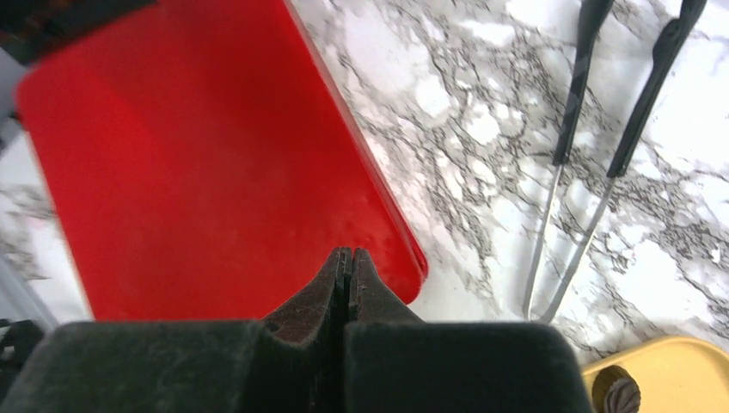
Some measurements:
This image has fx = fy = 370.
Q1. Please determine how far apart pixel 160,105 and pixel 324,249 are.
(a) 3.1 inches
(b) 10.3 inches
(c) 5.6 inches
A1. (c) 5.6 inches

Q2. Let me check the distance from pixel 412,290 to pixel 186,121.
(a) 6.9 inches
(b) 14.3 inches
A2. (a) 6.9 inches

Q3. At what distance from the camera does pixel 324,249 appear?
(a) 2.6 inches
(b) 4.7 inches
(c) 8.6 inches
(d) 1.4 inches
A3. (c) 8.6 inches

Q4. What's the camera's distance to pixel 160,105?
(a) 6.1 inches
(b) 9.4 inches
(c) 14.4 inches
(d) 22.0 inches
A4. (b) 9.4 inches

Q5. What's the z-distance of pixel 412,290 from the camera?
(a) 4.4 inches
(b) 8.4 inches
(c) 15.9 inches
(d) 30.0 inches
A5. (b) 8.4 inches

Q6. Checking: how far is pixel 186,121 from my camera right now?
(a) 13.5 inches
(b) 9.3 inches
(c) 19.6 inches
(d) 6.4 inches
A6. (b) 9.3 inches

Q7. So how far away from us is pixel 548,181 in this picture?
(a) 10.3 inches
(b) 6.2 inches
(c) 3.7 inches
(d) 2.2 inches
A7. (a) 10.3 inches

